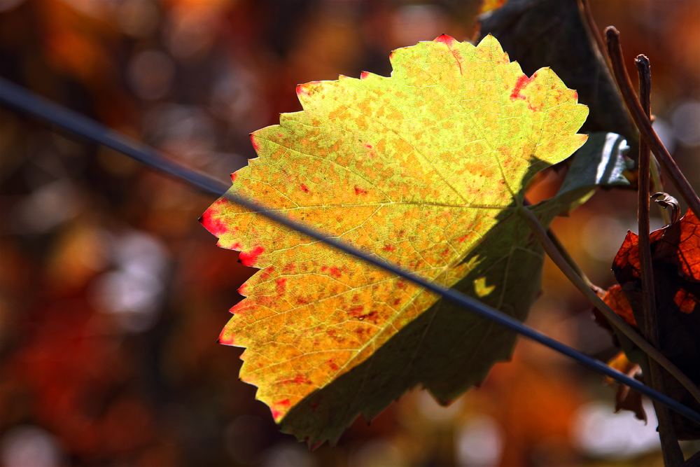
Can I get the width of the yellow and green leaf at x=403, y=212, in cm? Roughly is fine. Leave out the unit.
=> 11
